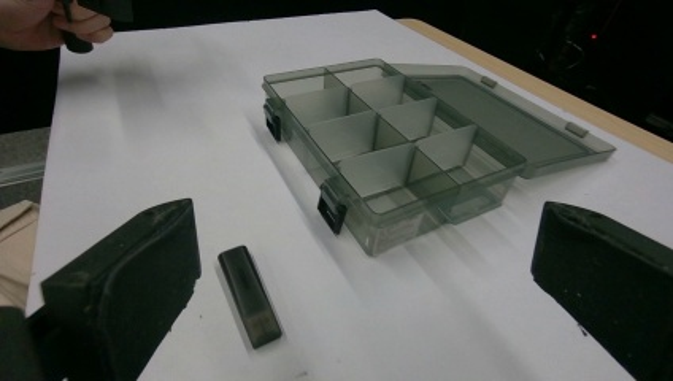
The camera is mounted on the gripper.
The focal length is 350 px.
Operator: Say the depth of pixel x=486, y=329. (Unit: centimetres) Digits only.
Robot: 19.2
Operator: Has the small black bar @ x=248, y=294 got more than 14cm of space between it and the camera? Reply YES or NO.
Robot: YES.
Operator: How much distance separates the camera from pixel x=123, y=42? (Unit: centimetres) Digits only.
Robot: 46.2
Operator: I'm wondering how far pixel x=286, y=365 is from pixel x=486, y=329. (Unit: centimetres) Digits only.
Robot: 11.1
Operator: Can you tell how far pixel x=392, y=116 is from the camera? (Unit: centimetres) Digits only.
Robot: 29.0
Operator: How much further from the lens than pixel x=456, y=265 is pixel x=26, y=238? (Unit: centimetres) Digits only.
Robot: 9.1
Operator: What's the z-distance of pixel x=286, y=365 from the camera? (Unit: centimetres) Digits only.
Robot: 17.3
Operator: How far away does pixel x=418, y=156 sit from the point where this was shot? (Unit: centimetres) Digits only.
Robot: 24.6
